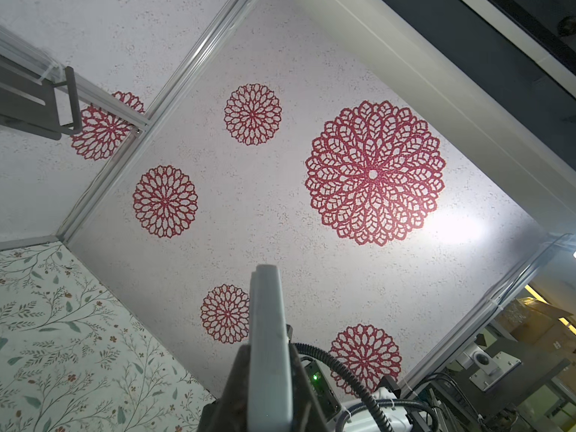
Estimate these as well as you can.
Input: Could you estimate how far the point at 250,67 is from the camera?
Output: approx. 72.5 cm
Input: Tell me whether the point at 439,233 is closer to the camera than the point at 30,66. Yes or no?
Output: no
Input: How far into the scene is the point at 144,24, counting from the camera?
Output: approx. 52.0 cm
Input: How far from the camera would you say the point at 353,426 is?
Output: approx. 39.3 cm
